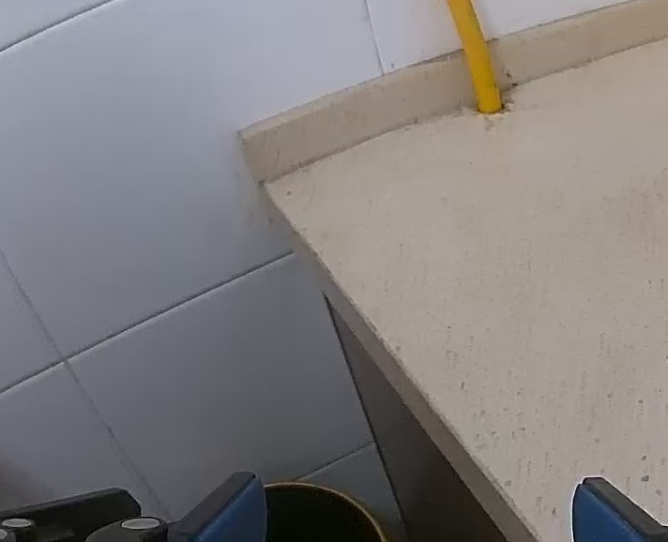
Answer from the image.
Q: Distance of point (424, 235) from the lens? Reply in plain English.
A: Its depth is about 41.0 centimetres.
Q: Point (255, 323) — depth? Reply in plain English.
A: The camera is 61.5 centimetres from point (255, 323).
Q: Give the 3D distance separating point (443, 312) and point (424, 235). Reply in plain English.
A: It's about 7.5 centimetres.
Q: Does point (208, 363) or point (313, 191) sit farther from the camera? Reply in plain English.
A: It would be point (208, 363).
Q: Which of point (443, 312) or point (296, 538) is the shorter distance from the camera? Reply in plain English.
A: Point (443, 312) sits closer.
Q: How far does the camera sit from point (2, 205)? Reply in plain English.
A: The depth is 49.1 centimetres.
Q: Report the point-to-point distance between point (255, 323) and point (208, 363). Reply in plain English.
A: ~5.6 centimetres
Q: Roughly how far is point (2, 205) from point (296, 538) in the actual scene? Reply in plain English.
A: roughly 43.6 centimetres
